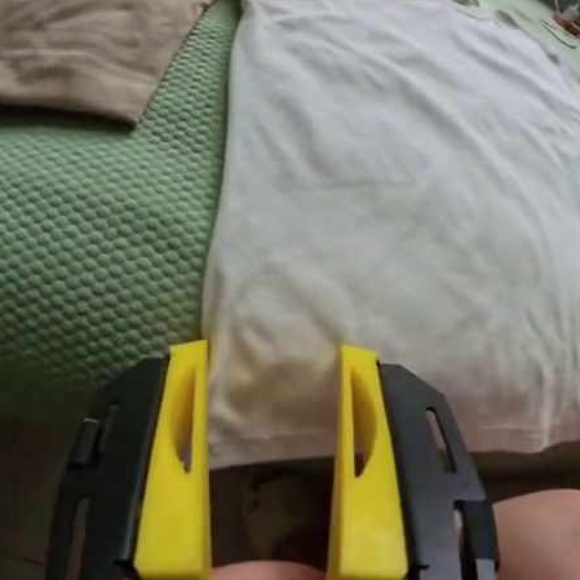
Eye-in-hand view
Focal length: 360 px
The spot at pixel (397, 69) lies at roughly 30 cm from the camera.
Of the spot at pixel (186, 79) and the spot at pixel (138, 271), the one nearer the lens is the spot at pixel (138, 271).
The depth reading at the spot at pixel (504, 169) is 29 cm.
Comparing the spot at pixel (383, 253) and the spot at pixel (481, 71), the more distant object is the spot at pixel (481, 71).
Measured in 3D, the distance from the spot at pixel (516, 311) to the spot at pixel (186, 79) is 29 cm.
